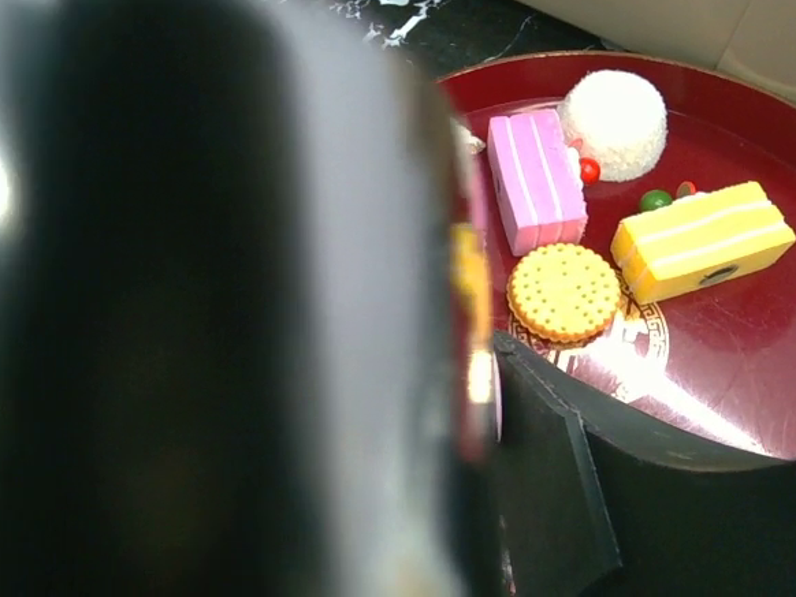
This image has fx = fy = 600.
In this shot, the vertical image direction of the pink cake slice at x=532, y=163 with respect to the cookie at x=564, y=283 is up.
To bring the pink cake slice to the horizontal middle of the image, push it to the left.
